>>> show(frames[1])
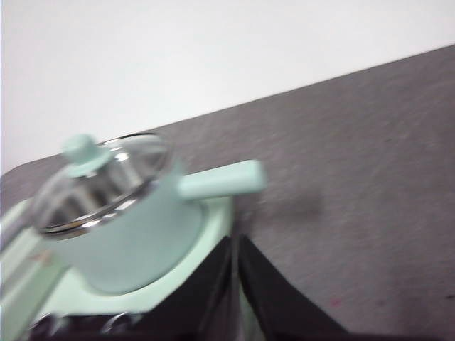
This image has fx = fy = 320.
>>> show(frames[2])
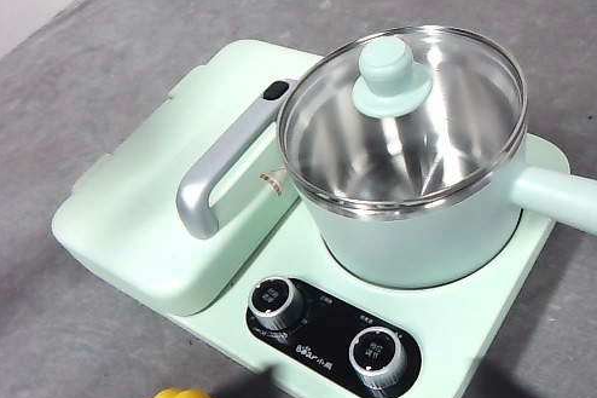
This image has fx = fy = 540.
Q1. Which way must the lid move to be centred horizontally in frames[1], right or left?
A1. Right

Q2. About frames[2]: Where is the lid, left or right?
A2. Right

